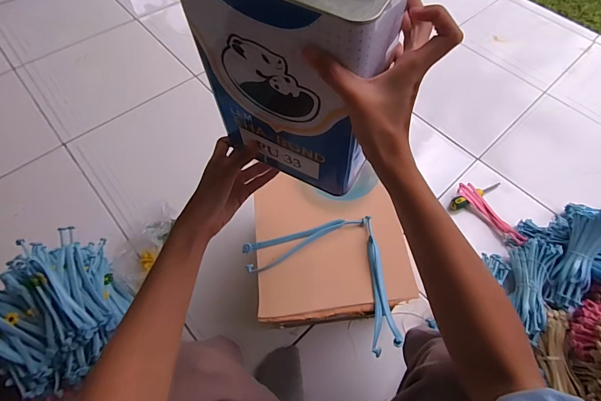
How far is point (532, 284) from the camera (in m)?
0.694
